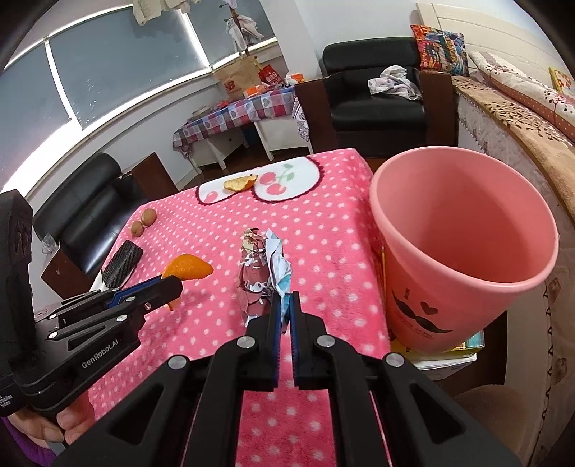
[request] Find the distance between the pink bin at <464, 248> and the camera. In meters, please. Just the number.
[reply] 0.274
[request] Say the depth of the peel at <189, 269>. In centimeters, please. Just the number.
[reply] 16.7
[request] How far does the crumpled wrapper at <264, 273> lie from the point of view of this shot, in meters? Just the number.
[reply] 0.138
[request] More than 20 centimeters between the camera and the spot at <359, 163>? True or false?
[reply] true
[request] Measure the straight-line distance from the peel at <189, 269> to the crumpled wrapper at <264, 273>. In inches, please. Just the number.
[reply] 2.8
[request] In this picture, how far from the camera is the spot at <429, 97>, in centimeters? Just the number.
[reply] 75.3
